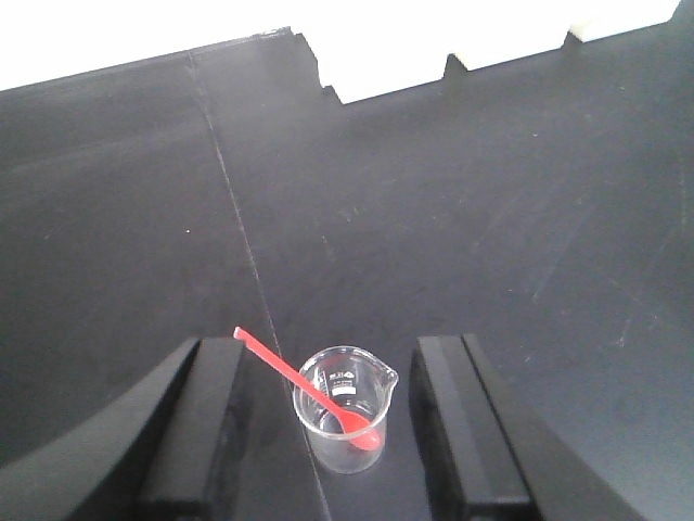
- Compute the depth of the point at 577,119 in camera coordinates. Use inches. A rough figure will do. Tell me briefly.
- Around 23 in.
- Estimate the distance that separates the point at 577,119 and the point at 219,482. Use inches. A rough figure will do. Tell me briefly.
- Just about 23 in.
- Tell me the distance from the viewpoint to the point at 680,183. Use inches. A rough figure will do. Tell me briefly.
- Roughly 20 in.
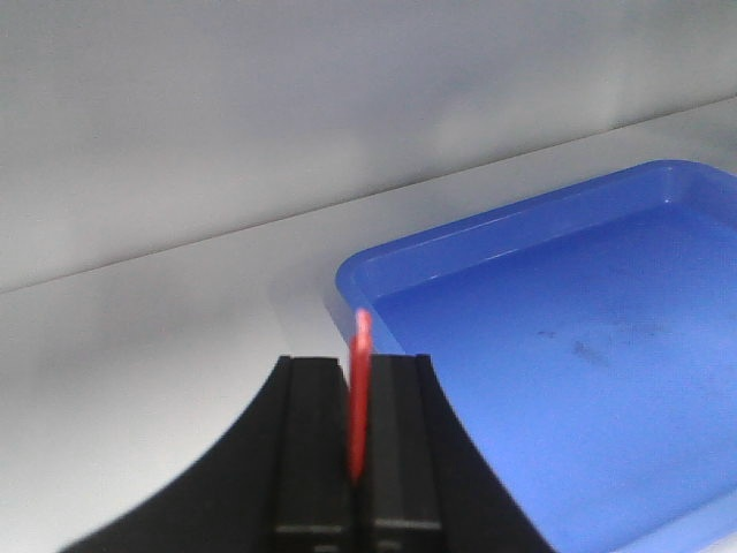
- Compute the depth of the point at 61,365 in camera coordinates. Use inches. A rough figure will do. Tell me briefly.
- Around 16 in.
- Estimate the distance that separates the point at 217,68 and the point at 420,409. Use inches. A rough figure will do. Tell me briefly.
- Just about 17 in.
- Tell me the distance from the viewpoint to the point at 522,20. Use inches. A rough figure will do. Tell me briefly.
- Roughly 21 in.
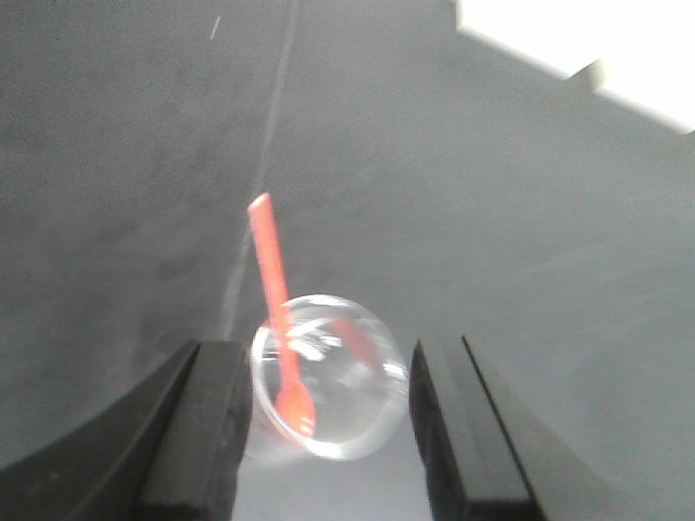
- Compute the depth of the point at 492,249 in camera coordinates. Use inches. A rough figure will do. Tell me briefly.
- Around 14 in.
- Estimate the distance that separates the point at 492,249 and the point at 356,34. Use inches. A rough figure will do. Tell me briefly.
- Just about 8 in.
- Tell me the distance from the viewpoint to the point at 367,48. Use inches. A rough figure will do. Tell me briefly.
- Roughly 16 in.
